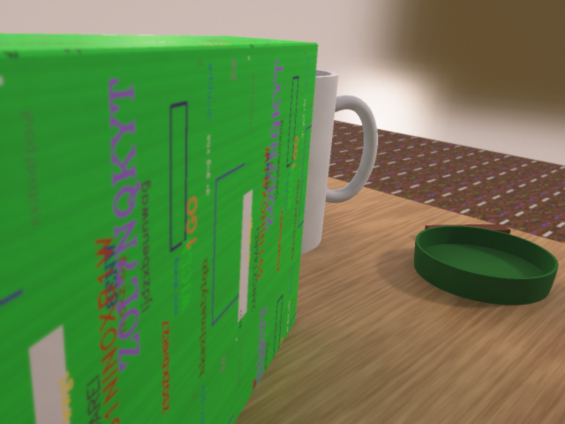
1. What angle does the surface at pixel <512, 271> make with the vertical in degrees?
90
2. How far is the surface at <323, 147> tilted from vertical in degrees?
1
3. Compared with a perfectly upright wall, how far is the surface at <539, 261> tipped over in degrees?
5
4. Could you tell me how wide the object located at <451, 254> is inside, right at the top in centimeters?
8
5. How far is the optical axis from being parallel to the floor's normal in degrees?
71
